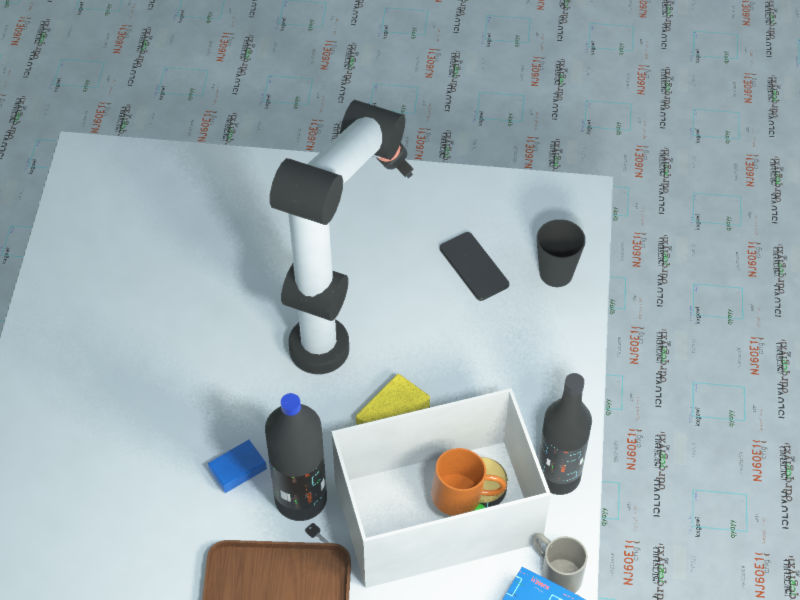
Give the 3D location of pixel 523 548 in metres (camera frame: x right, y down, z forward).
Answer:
(0.202, 0.406, 2.616)

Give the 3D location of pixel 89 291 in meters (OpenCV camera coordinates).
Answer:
(-0.563, -0.015, 2.904)

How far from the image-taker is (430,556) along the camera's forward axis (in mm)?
2545

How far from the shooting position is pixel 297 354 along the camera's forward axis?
2.79 meters

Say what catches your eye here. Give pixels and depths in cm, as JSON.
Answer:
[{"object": "bottle", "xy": [296, 459], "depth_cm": 247.0}, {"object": "cup", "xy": [559, 251], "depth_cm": 292.1}]

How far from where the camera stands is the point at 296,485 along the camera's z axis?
254.0 cm

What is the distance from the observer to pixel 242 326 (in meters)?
2.86

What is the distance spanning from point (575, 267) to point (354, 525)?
2.187 feet

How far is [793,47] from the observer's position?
4255 mm

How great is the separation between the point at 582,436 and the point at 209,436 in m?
0.65

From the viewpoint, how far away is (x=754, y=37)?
14.027 ft

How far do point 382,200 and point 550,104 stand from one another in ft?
4.06

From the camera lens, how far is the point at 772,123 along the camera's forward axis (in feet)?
13.47

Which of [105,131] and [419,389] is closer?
[419,389]

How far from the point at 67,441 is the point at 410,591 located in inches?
25.39

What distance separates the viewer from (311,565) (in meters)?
2.60

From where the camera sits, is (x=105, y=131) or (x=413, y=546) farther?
(x=105, y=131)

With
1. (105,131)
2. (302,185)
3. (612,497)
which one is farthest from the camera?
(105,131)
